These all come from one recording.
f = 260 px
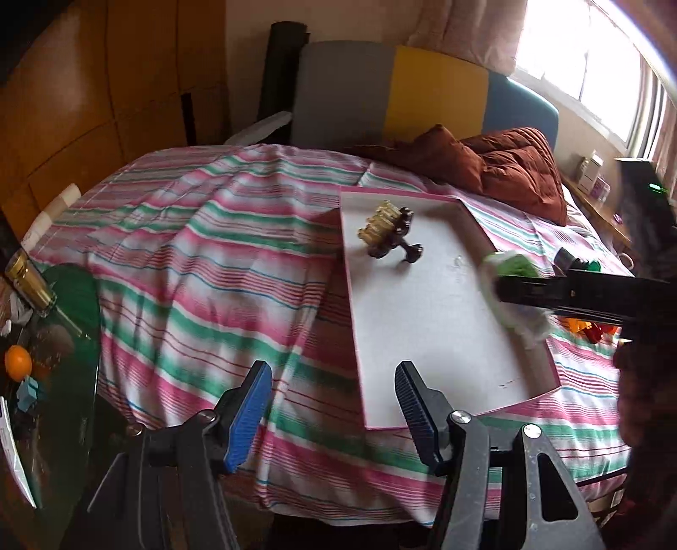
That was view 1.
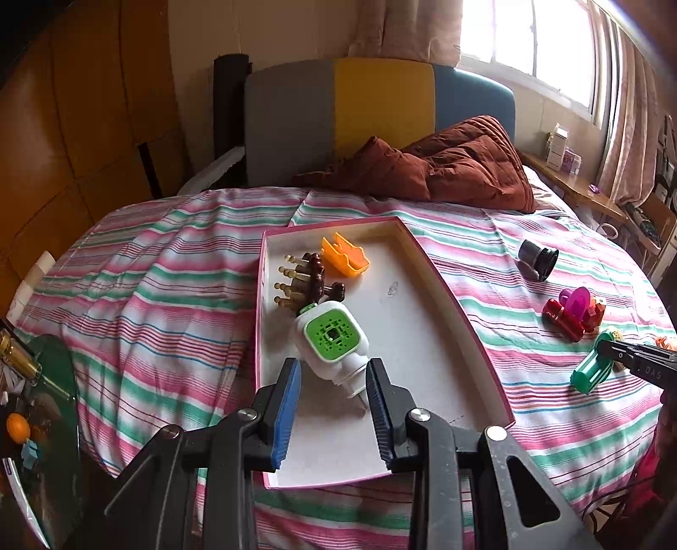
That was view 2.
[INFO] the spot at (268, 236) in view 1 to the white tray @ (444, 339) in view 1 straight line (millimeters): 225
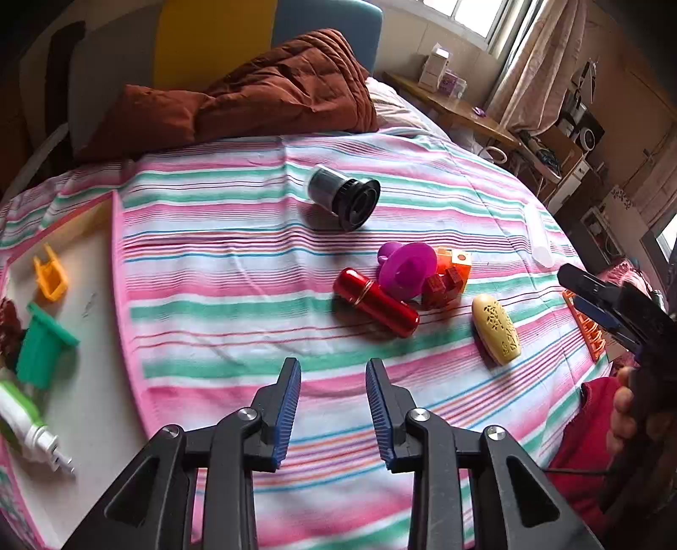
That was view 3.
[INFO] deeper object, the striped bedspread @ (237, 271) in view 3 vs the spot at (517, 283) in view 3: spot at (517, 283) in view 3
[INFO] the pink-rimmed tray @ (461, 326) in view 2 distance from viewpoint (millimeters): 223
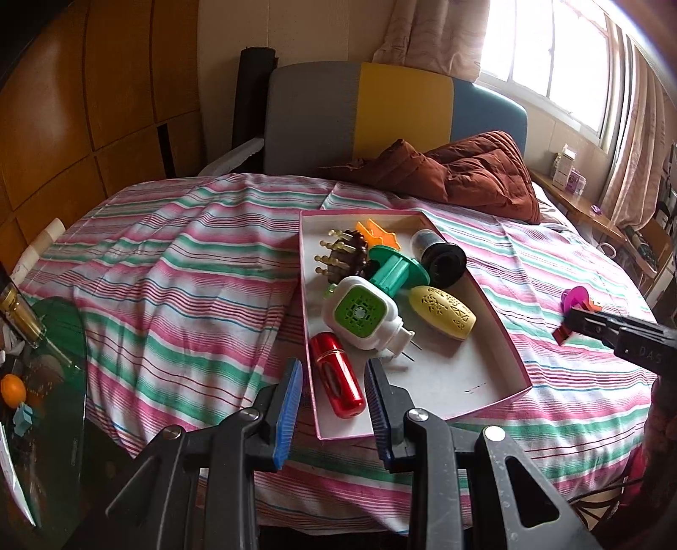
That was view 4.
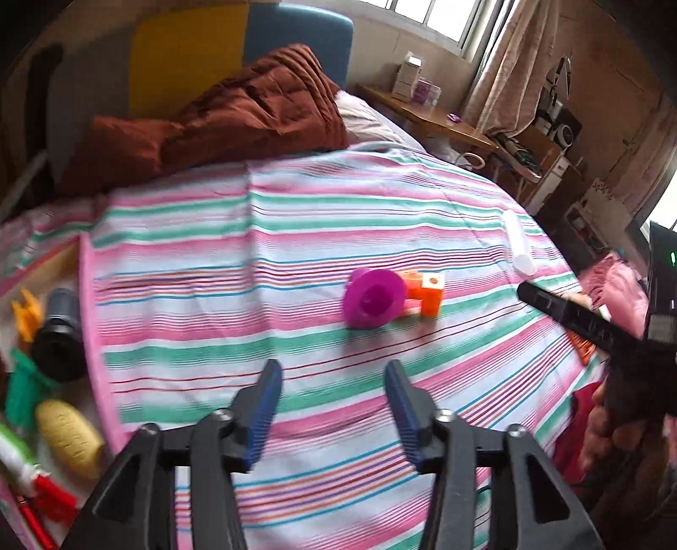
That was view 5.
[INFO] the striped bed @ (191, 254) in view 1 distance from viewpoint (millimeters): 272
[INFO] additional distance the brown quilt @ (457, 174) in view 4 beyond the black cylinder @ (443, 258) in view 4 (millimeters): 231
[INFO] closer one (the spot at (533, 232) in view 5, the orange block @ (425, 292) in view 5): orange block @ (425, 292) in view 5
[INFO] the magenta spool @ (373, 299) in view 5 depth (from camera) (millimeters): 204
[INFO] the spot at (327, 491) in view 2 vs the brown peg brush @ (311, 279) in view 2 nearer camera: spot at (327, 491) in view 2
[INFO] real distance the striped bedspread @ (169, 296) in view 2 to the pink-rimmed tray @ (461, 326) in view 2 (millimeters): 349
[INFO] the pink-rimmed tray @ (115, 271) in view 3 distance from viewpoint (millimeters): 139
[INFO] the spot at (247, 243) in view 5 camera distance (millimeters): 240
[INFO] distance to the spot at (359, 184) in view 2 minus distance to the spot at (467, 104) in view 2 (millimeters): -253
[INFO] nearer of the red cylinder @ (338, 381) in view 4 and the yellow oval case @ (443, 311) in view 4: red cylinder
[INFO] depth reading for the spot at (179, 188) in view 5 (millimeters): 268
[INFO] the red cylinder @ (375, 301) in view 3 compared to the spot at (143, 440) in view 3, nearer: spot at (143, 440) in view 3
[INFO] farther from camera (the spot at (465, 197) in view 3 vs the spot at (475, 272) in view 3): spot at (465, 197) in view 3
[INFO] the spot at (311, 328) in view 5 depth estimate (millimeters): 208
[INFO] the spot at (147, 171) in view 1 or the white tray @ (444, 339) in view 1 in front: white tray @ (444, 339) in view 1
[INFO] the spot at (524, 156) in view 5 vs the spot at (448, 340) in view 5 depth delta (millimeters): 871
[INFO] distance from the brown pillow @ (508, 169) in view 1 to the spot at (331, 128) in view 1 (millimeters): 723
